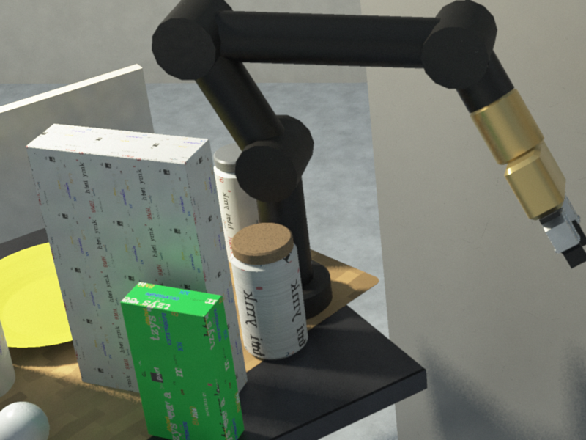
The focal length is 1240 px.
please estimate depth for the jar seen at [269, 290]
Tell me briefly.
Maybe 1.35 metres.
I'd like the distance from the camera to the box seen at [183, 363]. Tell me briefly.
Roughly 1.23 metres from the viewpoint.
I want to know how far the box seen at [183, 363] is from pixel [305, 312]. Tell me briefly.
Roughly 0.25 metres in a straight line.
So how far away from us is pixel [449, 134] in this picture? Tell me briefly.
Roughly 1.77 metres from the viewpoint.
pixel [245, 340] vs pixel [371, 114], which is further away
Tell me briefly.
Probably pixel [371, 114].
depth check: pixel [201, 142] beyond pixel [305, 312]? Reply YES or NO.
NO
